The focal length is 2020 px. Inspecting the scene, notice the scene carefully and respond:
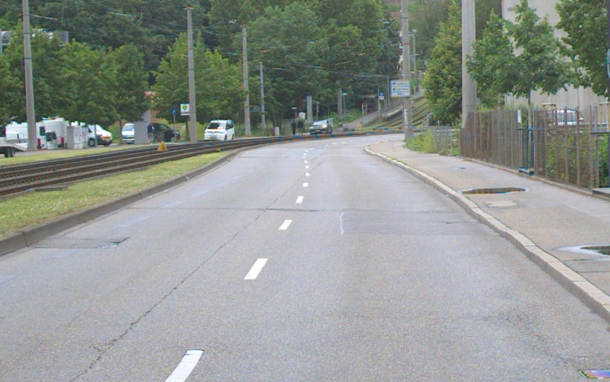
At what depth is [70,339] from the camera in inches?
566

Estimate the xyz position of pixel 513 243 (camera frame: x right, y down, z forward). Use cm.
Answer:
(263, 65, 2546)

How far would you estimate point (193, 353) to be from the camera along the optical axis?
13.7m

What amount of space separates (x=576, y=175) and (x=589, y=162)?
51 cm

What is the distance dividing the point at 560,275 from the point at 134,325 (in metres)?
6.47

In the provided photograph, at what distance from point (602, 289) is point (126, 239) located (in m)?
9.71

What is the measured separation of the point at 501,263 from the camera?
2185 cm

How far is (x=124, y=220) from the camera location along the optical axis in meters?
30.5

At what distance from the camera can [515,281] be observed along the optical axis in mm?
19682

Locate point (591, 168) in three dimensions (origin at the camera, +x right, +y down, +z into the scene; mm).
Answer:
(6092, -474, 42754)

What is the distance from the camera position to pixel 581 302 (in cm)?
1766

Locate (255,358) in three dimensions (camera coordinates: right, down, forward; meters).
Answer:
(-0.32, 1.09, 13.33)

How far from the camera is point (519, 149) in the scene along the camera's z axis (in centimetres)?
5593

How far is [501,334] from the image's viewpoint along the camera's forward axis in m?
14.9

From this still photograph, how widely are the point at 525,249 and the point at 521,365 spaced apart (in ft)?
37.0

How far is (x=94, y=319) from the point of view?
15756 millimetres

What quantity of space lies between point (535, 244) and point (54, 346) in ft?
38.9

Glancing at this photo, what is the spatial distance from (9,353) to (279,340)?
2.03 metres
